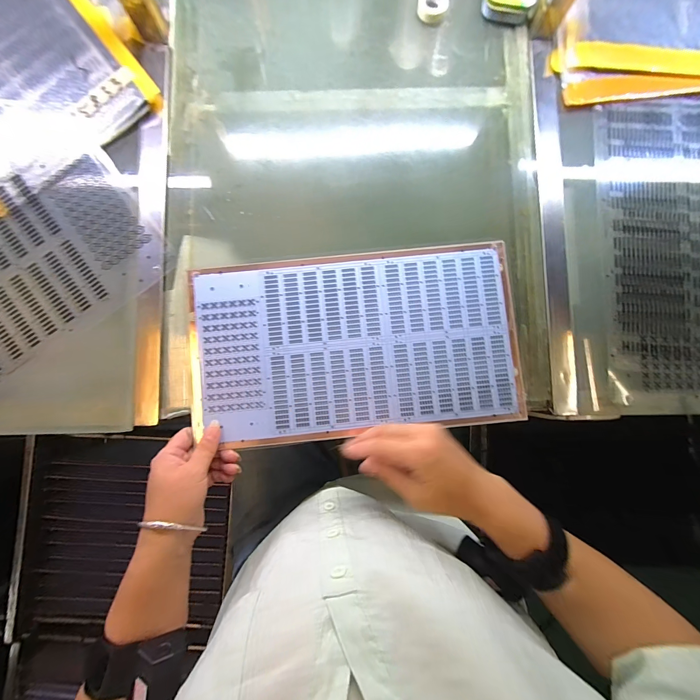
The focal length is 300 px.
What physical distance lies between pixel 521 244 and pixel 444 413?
23.5 cm

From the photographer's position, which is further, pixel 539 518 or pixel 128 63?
pixel 128 63

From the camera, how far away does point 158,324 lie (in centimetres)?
36.7

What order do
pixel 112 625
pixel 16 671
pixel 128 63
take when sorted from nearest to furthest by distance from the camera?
pixel 112 625
pixel 128 63
pixel 16 671

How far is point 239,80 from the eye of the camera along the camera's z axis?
395mm

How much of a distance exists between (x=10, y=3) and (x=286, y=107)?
1.168 ft

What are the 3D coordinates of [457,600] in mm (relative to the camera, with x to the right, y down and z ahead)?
(76, 176, 213)

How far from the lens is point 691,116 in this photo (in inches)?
15.43

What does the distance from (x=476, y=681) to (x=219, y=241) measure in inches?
17.69

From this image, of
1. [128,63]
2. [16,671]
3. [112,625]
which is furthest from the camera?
[16,671]

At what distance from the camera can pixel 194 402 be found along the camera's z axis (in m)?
0.362

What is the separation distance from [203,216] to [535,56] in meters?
0.483

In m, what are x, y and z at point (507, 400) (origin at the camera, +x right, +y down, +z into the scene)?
(0.191, 0.061, 0.368)

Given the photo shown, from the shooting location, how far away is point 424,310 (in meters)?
0.373

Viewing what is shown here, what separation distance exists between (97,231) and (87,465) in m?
0.582

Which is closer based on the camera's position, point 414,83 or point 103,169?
point 103,169

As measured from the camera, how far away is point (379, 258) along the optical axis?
376 millimetres

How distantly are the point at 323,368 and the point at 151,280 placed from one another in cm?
23.4

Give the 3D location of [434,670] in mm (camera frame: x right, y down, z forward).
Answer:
(49, 187, 177)

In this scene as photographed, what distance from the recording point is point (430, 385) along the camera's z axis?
368 mm

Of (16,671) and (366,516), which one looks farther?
(16,671)

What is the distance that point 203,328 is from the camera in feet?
1.199

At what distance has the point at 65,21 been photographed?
369 millimetres
